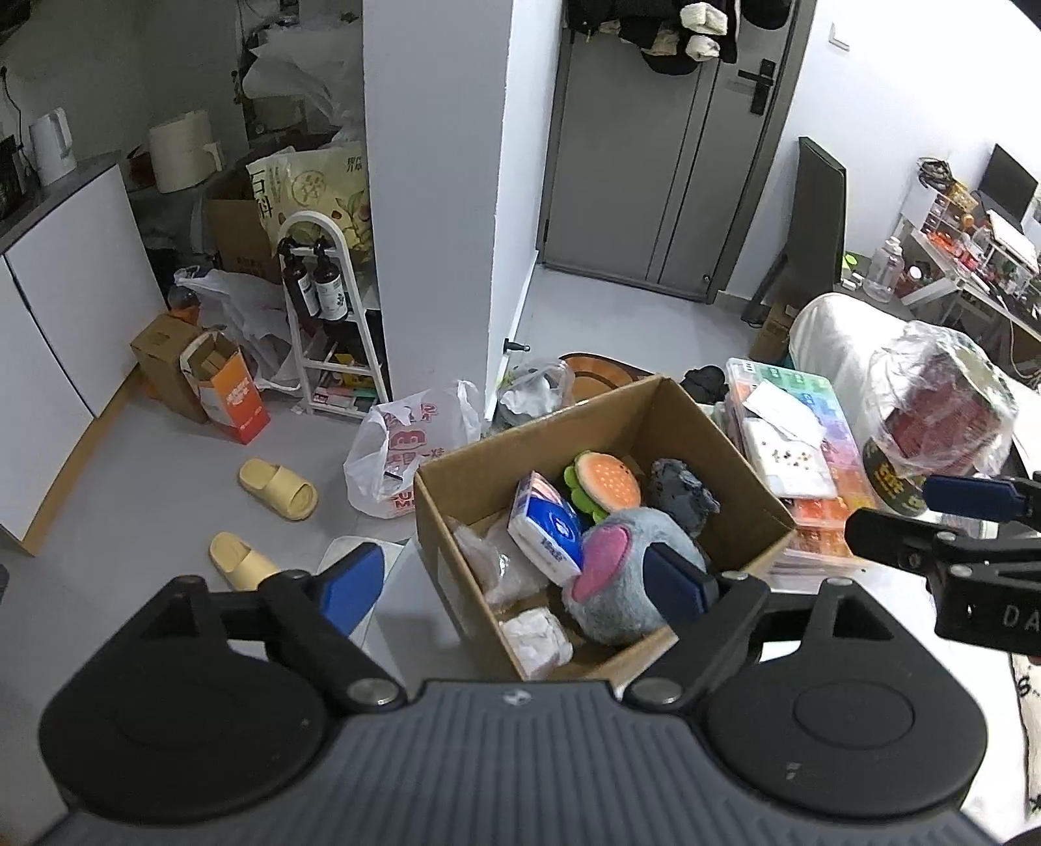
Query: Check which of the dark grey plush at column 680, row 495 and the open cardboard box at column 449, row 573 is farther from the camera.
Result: My answer is the dark grey plush.
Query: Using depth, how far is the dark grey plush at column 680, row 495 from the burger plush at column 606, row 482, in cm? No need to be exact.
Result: Somewhere around 6 centimeters.
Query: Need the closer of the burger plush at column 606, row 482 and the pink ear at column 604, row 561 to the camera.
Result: Should be the pink ear.
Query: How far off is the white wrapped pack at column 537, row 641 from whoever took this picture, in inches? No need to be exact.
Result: The camera is 11 inches from the white wrapped pack at column 537, row 641.
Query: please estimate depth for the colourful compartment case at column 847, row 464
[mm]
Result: Depth: 368 millimeters.
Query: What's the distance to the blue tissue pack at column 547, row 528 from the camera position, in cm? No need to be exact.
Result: Roughly 29 centimeters from the viewpoint.
